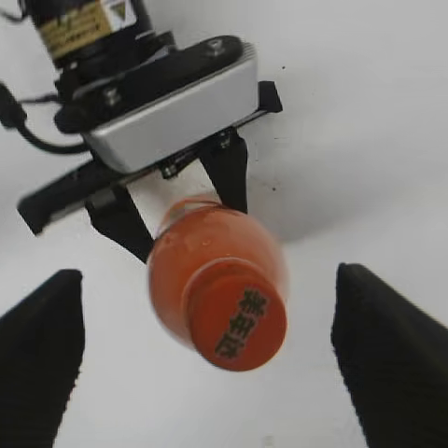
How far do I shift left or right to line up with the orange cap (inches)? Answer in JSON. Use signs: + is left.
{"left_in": -0.3}

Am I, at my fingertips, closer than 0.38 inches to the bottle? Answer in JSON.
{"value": false}

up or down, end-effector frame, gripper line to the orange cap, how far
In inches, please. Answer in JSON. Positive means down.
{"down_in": 0.4}

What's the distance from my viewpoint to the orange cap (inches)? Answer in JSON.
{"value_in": 5.3}

